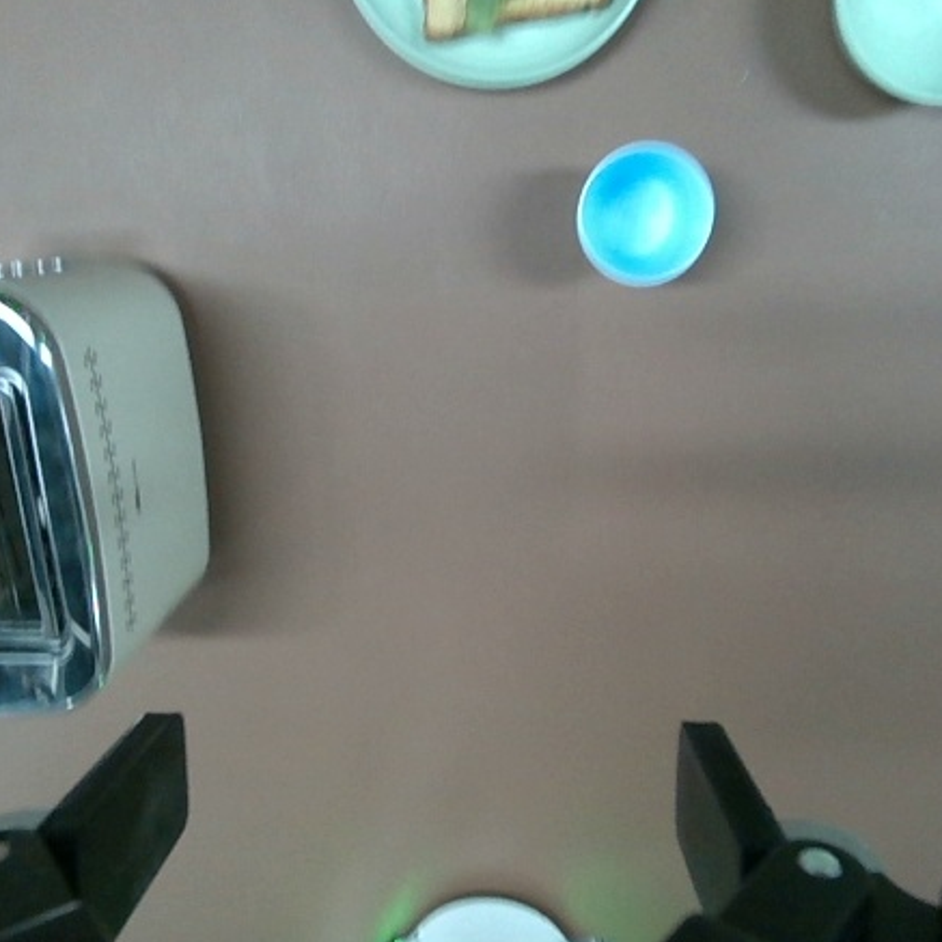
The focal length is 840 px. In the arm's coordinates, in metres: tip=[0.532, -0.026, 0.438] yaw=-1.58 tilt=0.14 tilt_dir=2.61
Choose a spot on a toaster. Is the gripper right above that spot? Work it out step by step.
Toaster: pixel (35, 376)
Spot straight below the gripper: (514, 408)
Offset right in the picture ~ -0.238 m
Offset up in the picture ~ 0.049 m
Picture right, in the arm's axes = (cos(yaw), sin(yaw)) = (cos(-1.58), sin(-1.58)) = (-0.009, -1.000)
Picture up, in the arm's axes = (-sin(yaw), cos(yaw)) = (1.000, -0.009)
Move = offset right * picture right + offset up * picture up = -0.238 * (-0.009, -1.000) + 0.049 * (1.000, -0.009) = (0.051, 0.238) m
New position = tip + move = (0.532, -0.026) + (0.051, 0.238) = (0.583, 0.212) m
Length of the move = sqrt(0.051**2 + 0.238**2) = 0.243 m
Lined up (within 0.02 m)? 0.243 >= 0.02, so no
